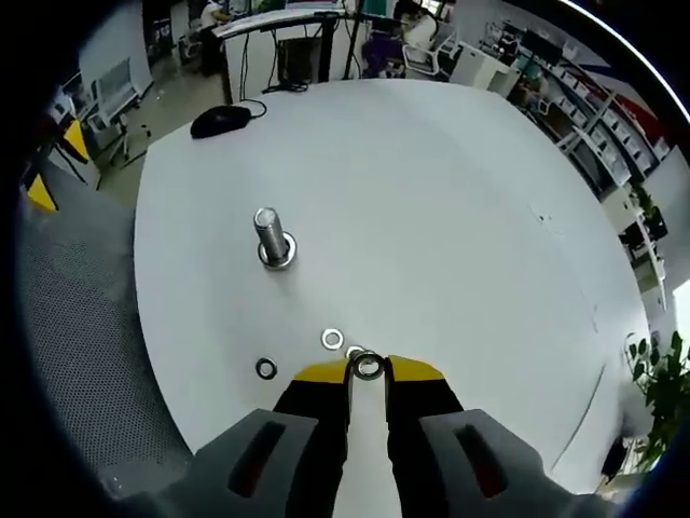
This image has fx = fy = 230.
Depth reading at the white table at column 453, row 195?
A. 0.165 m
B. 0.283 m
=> B. 0.283 m
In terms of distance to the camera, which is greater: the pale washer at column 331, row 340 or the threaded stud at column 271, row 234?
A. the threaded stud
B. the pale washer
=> B. the pale washer
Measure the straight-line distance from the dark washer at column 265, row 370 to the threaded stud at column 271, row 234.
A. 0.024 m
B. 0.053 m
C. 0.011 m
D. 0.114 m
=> D. 0.114 m
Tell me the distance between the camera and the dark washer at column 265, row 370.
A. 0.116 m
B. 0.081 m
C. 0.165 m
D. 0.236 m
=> C. 0.165 m
